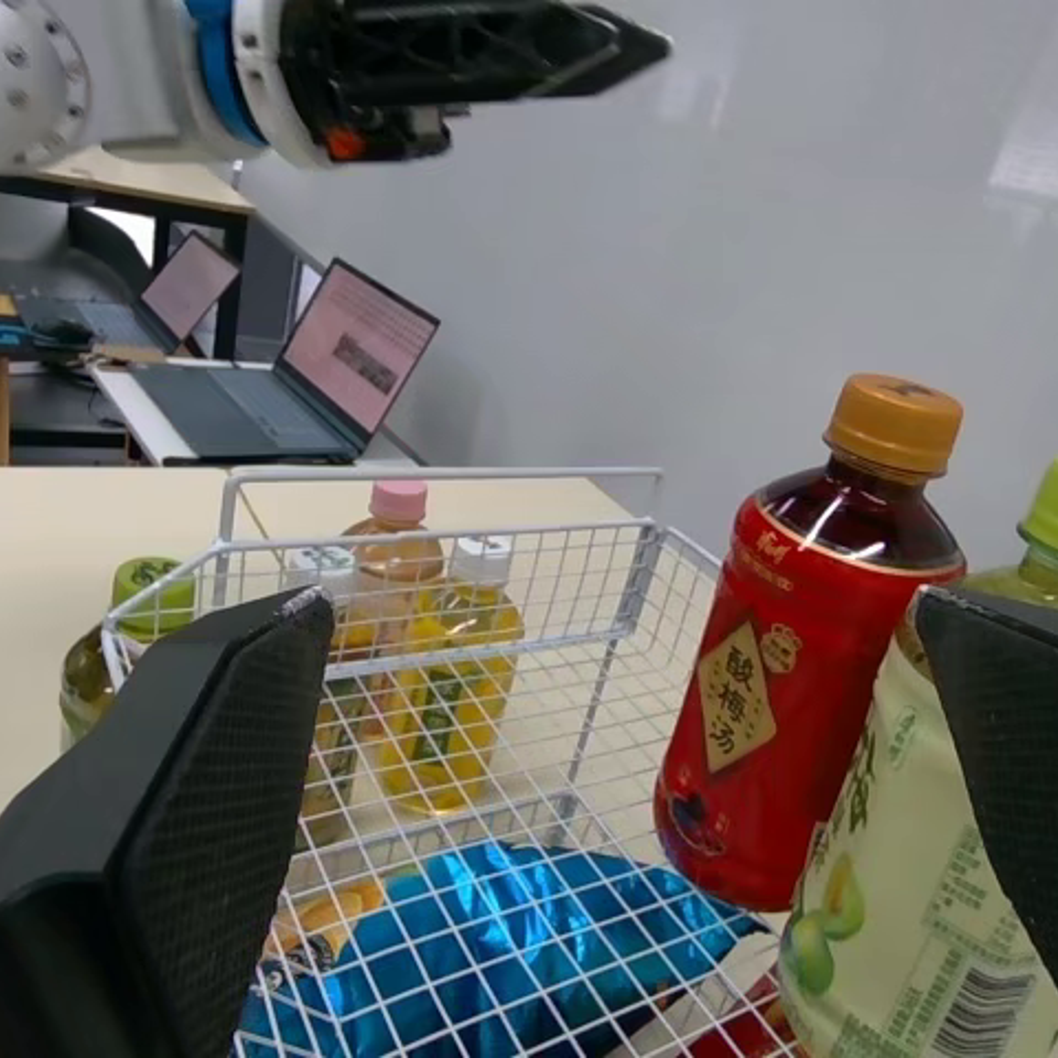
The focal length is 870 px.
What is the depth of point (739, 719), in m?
0.265
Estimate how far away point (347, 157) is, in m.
0.298
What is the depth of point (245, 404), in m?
1.112
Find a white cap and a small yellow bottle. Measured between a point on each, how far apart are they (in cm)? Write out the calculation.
White cap: at (479, 556), depth ≈ 41.0 cm
Small yellow bottle: at (435, 754), depth ≈ 43.4 cm
Offset in the image plane ≈ 10.3 cm
Depth offset = 43.4 - 41.0 = 2.4 cm
Distance = √(offset in the image plane² + depth offset²) = √(10.3² + 2.4²) = 10.6 cm
